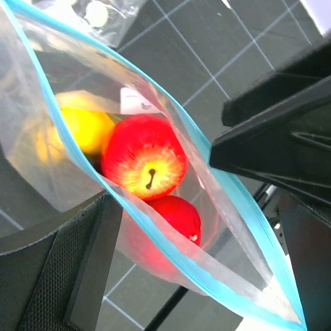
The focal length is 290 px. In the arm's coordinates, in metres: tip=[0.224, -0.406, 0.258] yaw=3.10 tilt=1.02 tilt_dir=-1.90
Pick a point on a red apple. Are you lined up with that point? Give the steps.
Red apple: at (145, 157)
Spot straight below the gripper: (148, 188)
Offset right in the picture ≈ -0.005 m
Offset up in the picture ≈ 0.027 m
Picture right, in the arm's axes = (cos(yaw), sin(yaw)) = (cos(3.10), sin(3.10)) = (-0.999, 0.042)
Picture up, in the arm's axes = (-sin(yaw), cos(yaw)) = (-0.042, -0.999)
Move = offset right · picture right + offset up · picture up = -0.005 · (-0.999, 0.042) + 0.027 · (-0.042, -0.999) = (0.004, -0.027) m
New position = tip + move = (0.224, -0.406) + (0.004, -0.027) = (0.228, -0.433) m
Distance to move = √(0.004² + (-0.027)²) = 0.027 m
Lined up (within 0.02 m)? 0.027 ≥ 0.02, so no
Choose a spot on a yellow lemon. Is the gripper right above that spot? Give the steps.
Yellow lemon: at (83, 128)
Spot straight below the gripper: (148, 188)
Offset right in the picture ≈ -0.052 m
Offset up in the picture ≈ 0.061 m
Picture right, in the arm's axes = (cos(yaw), sin(yaw)) = (cos(3.10), sin(3.10)) = (-0.999, 0.042)
Picture up, in the arm's axes = (-sin(yaw), cos(yaw)) = (-0.042, -0.999)
Move = offset right · picture right + offset up · picture up = -0.052 · (-0.999, 0.042) + 0.061 · (-0.042, -0.999) = (0.049, -0.063) m
New position = tip + move = (0.224, -0.406) + (0.049, -0.063) = (0.273, -0.469) m
Distance to move = √(0.049² + (-0.063)²) = 0.080 m
Lined up (within 0.02 m)? 0.080 ≥ 0.02, so no
